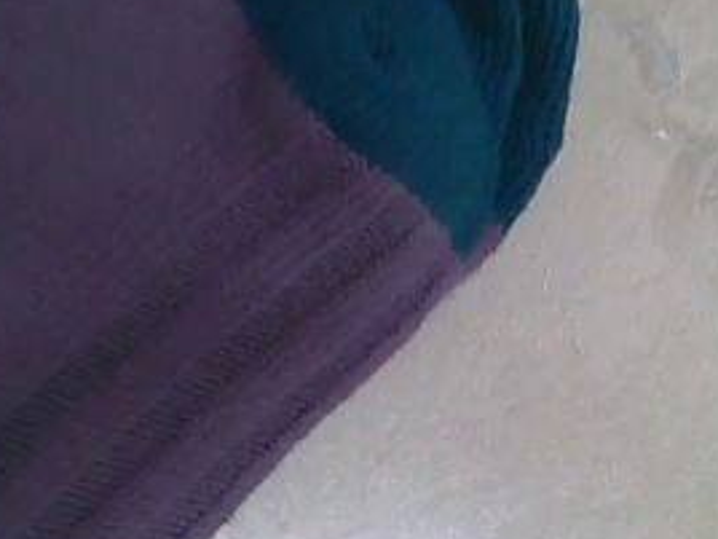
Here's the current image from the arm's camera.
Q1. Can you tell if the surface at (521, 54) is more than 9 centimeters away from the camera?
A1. yes

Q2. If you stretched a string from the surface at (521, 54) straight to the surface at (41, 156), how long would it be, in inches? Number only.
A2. 2.7

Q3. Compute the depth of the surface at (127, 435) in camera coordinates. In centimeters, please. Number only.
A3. 13.5

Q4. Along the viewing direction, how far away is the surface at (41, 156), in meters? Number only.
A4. 0.129

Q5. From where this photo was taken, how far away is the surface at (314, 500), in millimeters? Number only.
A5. 155

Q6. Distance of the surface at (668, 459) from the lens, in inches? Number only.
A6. 7.5

